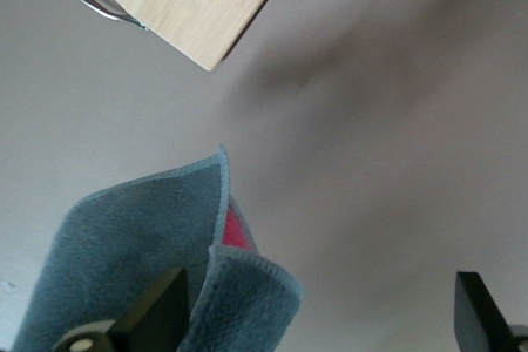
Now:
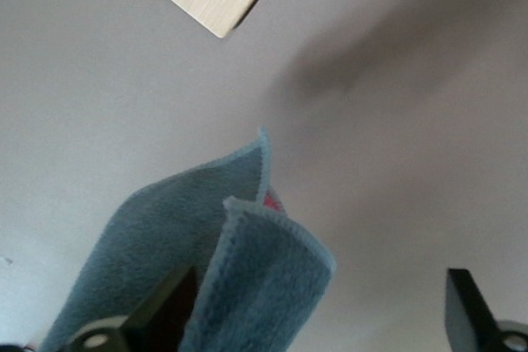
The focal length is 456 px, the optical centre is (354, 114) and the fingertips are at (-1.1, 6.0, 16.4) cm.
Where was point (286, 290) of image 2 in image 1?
[264, 327]
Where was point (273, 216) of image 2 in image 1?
[255, 260]
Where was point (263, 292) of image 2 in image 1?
[242, 332]
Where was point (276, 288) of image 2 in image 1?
[254, 326]
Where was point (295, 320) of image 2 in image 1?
out of view
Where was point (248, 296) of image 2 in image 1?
[228, 337]
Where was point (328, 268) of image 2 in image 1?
[300, 301]
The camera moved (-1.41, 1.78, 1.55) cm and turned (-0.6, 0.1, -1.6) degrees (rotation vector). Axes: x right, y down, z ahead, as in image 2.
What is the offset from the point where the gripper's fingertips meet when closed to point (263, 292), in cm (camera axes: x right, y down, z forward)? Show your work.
In image 1: (242, 332)
Lens distortion: small
Corrected for the turn = (242, 332) rotated by (0.6, -0.1, 1.6) degrees = (236, 323)
Disparity in y = 323 - 292 = 31 px
Pixels from centre = 323 - 114 = 209 px
Depth = (focal length * move down - pixels from centre * move ahead) / disparity = (456 * 1.78 - 209 * 1.55) / 31 = (811.68 - 323.95) / 31 = 487.73 / 31 = 15.7 cm
Right of the camera = (x - centre x) * depth / focal length = (263 - 354) * 15.7 / 456 = -3.1 cm
Down from the camera = (y - centre y) * depth / focal length = (292 - 114) * 15.7 / 456 = 6.1 cm
From the fingertips = (right, down, depth) - fingertips = (-3.1, 6.1, 15.7) - (-1.1, 6.0, 16.4) = (-2.0, 0.1, -0.7) cm
Between the fingers? maybe
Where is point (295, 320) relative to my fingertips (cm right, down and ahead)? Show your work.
In image 1: out of view, so can't triangulate
Depth by eye ~ 16.3 cm
Right of the camera = (x - centre x) * depth / focal length = (295 - 354) * 16.3 / 456 = -2.1 cm
Down from the camera = (y - centre y) * depth / focal length = (320 - 114) * 16.3 / 456 = 7.4 cm
From the fingertips = (right, down, depth) - fingertips = (-2.1, 7.4, 16.3) - (-1.1, 6.0, 16.4) = (-1.0, 1.4, -0.1) cm
Between the fingers? maybe
